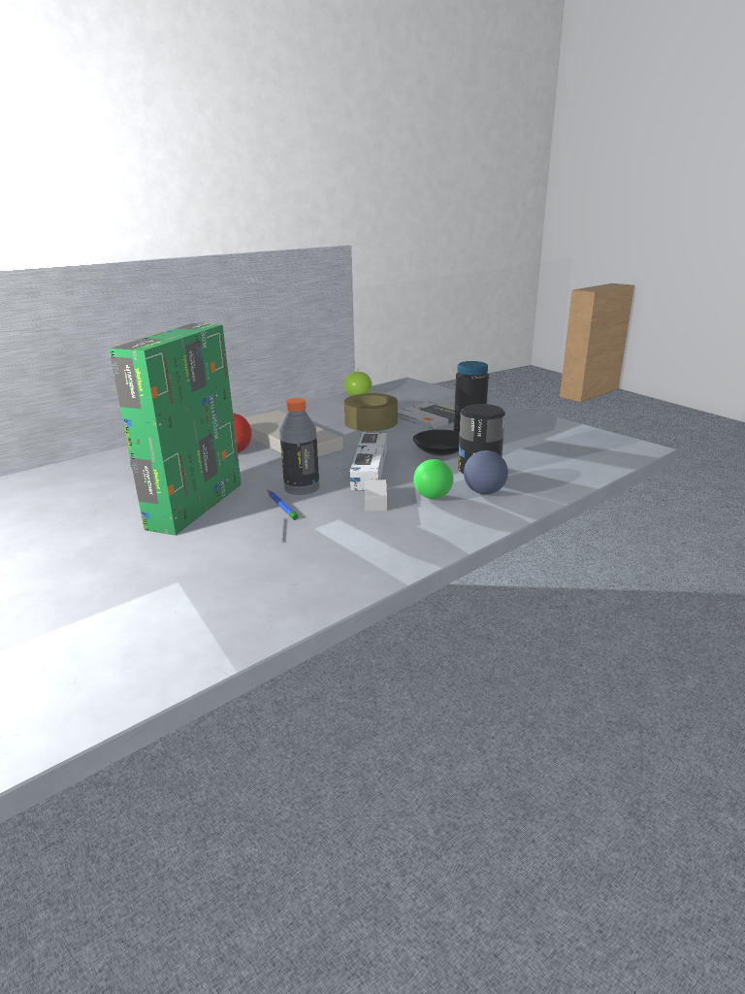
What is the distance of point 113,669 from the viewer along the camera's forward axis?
642 millimetres

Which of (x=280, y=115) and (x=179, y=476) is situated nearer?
(x=179, y=476)

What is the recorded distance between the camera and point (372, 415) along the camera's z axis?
127.3 centimetres

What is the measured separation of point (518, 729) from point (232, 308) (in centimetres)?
126.2

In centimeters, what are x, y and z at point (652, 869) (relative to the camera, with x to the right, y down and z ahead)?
(55.2, 73.4, 123.9)

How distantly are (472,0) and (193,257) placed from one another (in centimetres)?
336.6

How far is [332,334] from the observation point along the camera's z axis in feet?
5.78

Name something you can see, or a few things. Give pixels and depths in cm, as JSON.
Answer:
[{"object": "can", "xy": [480, 431], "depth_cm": 102.4}, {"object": "book", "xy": [430, 413], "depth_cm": 135.4}]

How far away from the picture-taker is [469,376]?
1188 mm

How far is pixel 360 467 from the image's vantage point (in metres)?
1.02

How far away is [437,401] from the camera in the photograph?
1.43 meters

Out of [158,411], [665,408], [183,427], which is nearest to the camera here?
[158,411]

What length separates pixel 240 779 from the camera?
1446 millimetres

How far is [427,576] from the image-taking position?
2.594ft

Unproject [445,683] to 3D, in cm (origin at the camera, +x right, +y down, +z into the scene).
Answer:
(20.1, 51.1, 172.1)

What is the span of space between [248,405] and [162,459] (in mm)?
836

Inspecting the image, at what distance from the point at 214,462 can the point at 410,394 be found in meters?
0.68

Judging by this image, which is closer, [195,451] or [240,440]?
[195,451]
